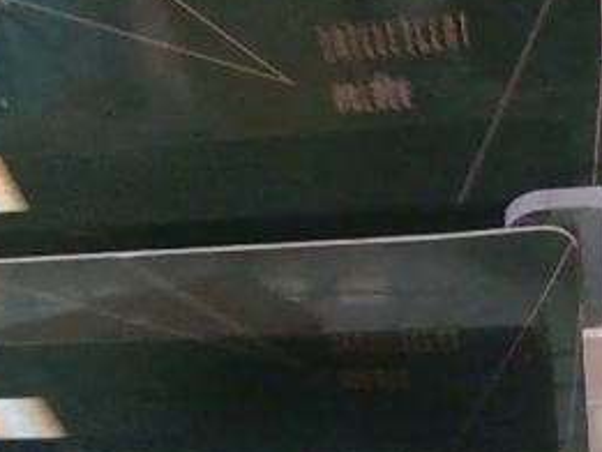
sensor-to-point (x=155, y=28) distance: 9.5 centimeters
viewer distance to point (x=28, y=14): 9.8 centimeters
depth reading for point (x=144, y=104): 10.1 centimeters
point (x=164, y=84) distance to camera: 9.8 centimeters
point (x=247, y=261) z distance from camera: 9.7 centimeters
point (x=280, y=282) depth value: 9.8 centimeters
depth of point (x=416, y=111): 9.3 centimeters
